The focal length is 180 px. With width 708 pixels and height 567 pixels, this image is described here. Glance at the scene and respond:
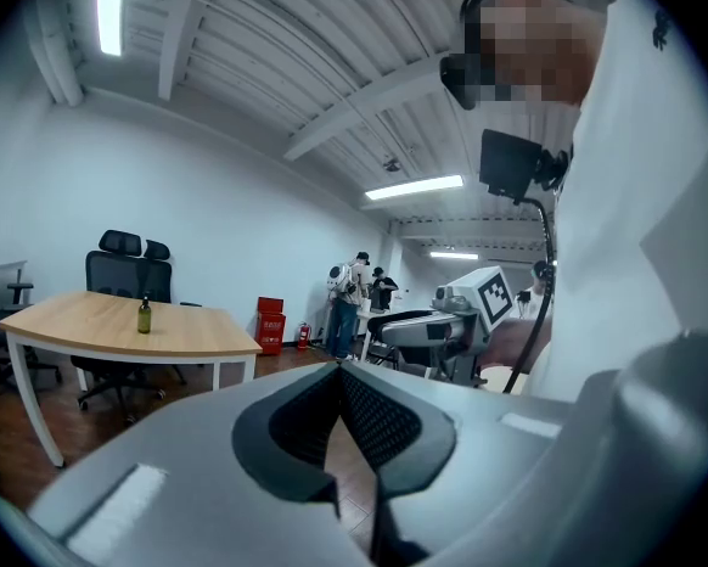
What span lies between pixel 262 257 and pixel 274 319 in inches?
26.40

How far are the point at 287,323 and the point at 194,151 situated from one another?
2020 millimetres

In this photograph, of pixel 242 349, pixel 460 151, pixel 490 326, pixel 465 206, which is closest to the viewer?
pixel 490 326

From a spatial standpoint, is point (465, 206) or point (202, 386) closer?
point (202, 386)

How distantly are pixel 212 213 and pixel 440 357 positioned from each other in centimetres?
186.8

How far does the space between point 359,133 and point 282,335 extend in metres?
2.326

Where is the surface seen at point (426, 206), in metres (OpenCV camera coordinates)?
(1.178, -1.241, 2.735)

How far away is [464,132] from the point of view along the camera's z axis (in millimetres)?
1207

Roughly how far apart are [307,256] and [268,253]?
1.638 ft

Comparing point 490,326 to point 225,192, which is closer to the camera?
point 490,326

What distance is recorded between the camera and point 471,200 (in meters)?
2.240

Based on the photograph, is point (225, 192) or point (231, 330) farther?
point (225, 192)

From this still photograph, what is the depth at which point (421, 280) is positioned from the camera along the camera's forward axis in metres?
4.456

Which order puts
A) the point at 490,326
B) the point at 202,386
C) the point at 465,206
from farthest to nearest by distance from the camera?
1. the point at 465,206
2. the point at 202,386
3. the point at 490,326

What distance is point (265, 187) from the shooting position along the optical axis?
5.291 ft

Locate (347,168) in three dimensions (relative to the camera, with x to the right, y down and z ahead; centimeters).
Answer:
(-7.8, -151.5, 217.0)

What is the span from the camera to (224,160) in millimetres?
1245

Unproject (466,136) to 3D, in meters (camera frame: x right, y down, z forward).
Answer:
(1.045, -1.325, 1.256)

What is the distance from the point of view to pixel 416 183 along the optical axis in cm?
171.8

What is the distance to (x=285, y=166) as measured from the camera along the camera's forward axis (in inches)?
66.44

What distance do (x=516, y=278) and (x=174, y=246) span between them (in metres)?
6.208

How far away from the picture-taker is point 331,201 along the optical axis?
2.282m

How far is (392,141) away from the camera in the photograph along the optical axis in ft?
5.144
